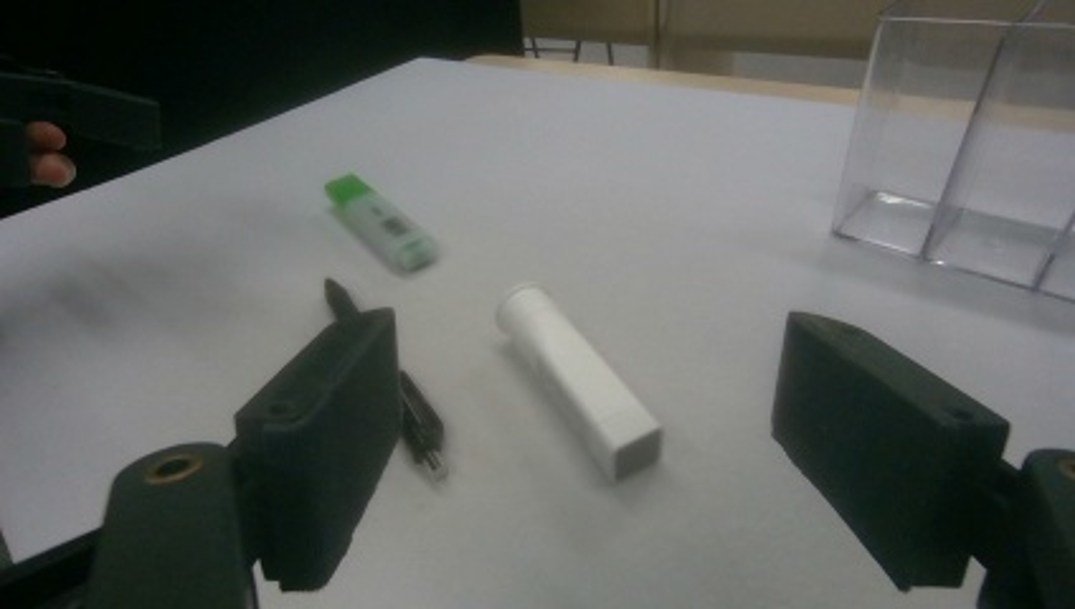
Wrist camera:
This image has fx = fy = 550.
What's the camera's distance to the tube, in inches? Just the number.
7.7

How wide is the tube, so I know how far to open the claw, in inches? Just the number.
1.0

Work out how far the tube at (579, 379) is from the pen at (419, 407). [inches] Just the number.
2.5

